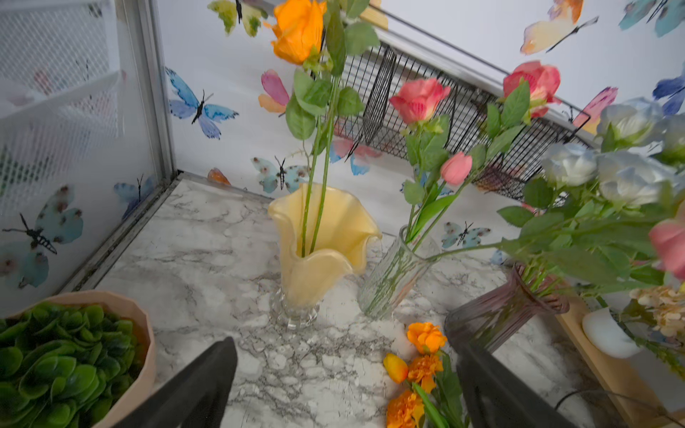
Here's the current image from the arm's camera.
What's the range from the camera to the spot at (196, 220)?
About 50.0 cm
From the camera, how far is the spot at (323, 109)?
About 28.7 cm
what depth is the spot at (536, 26) at
About 42.8 cm
